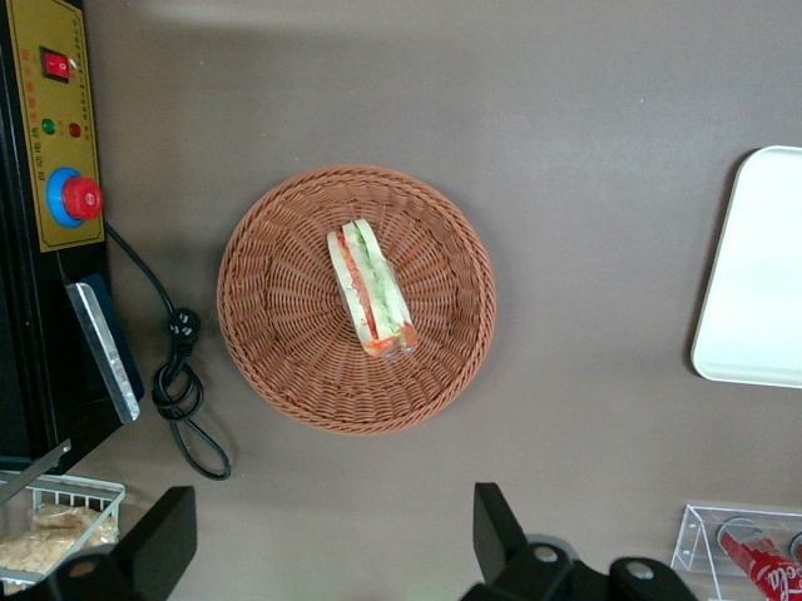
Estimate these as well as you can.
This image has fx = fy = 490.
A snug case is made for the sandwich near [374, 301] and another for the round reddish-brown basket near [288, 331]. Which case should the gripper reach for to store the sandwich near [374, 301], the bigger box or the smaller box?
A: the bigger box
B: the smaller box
B
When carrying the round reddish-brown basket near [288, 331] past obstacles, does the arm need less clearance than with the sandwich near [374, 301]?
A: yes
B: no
B
